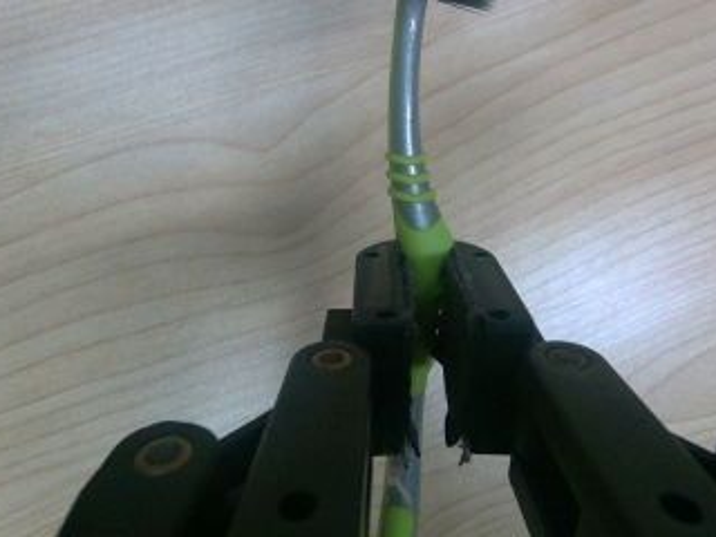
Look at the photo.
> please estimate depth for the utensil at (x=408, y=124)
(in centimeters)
The depth of the utensil at (x=408, y=124) is 9.3 cm.
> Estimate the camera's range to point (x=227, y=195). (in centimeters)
From where the picture was taken, point (x=227, y=195) is about 14.2 cm away.
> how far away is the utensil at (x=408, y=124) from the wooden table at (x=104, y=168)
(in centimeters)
The vector from the wooden table at (x=104, y=168) to the utensil at (x=408, y=124) has a length of 9.4 cm.
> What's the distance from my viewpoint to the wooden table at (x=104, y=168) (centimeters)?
Along the camera's viewing axis, the wooden table at (x=104, y=168) is 13.9 cm out.
